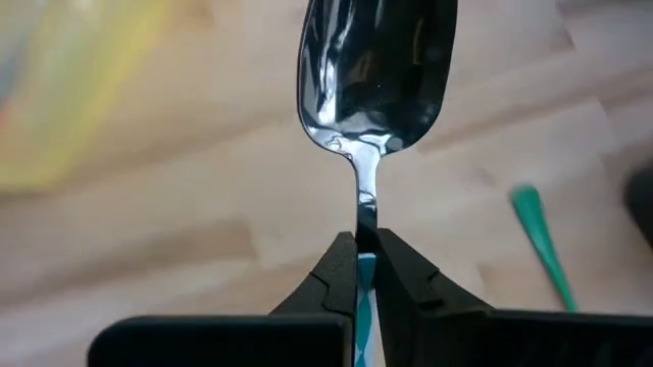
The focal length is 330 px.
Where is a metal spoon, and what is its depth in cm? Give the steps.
Position in the image: (378, 42)
Opposite edges: (298, 111), (429, 129)
Size in pixels = √((429 − 298)² + (129 − 111)²) = 132 px
Actual size ≈ 4.3 cm
Distance from the camera = focal length × actual size ÷ size in pixels = 330 × 4.3 ÷ 132 = 10.8 cm
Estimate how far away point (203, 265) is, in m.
0.217
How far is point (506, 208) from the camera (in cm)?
23.6
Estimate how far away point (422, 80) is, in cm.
10.6
